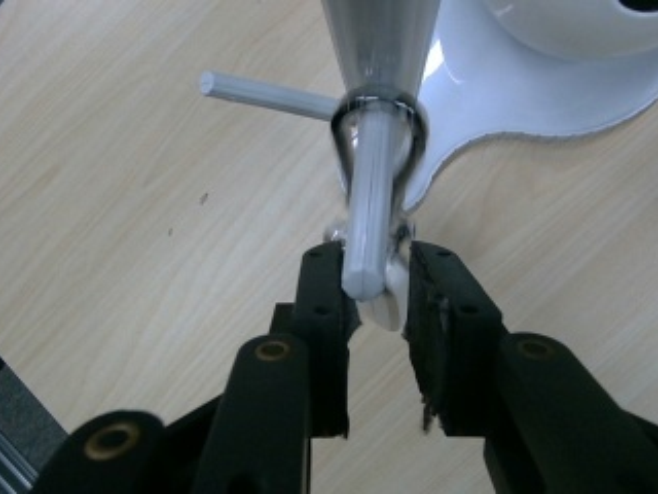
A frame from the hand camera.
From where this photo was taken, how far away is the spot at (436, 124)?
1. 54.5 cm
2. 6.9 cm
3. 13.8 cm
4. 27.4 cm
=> 4
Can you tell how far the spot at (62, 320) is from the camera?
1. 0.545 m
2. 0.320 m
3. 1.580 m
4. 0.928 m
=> 2
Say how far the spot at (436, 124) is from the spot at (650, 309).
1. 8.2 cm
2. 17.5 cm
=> 2
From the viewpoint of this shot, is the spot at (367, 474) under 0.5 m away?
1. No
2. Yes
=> 2
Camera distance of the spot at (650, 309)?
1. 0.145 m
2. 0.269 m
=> 2
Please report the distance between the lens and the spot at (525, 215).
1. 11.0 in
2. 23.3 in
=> 1
